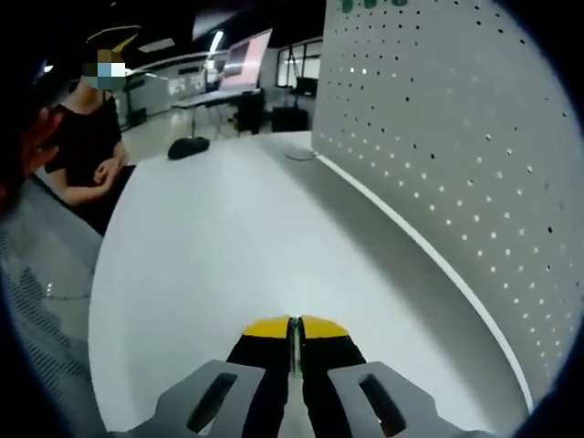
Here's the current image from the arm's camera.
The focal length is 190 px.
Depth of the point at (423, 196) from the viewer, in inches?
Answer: About 7.2 in from the camera.
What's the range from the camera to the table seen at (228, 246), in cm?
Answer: It's 18.0 cm away.
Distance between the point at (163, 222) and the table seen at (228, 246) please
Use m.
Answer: Roughly 0.100 m.
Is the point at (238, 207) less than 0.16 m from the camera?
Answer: No.
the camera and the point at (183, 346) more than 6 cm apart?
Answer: Yes.
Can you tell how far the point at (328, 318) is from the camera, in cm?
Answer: It's about 13.5 cm away.
